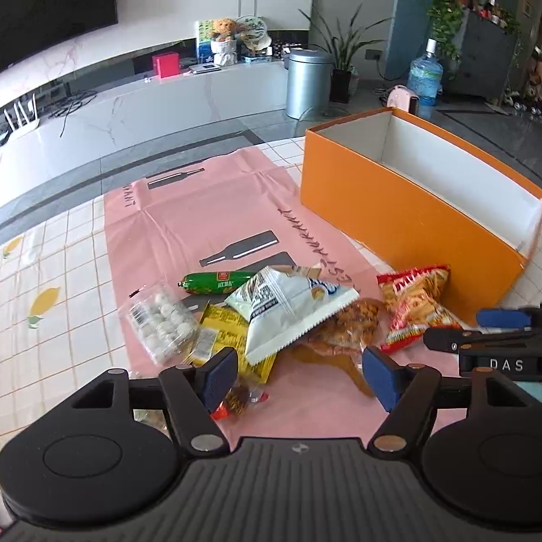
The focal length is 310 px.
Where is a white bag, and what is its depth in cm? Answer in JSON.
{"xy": [286, 308], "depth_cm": 24.9}
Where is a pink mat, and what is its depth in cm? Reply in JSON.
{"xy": [190, 217], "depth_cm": 40.3}
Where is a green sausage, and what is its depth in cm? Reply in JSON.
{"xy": [215, 282], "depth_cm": 31.5}
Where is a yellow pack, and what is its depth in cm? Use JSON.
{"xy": [224, 333], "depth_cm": 28.4}
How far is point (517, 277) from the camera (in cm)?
24.6
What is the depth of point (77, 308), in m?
0.300
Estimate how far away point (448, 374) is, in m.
0.281
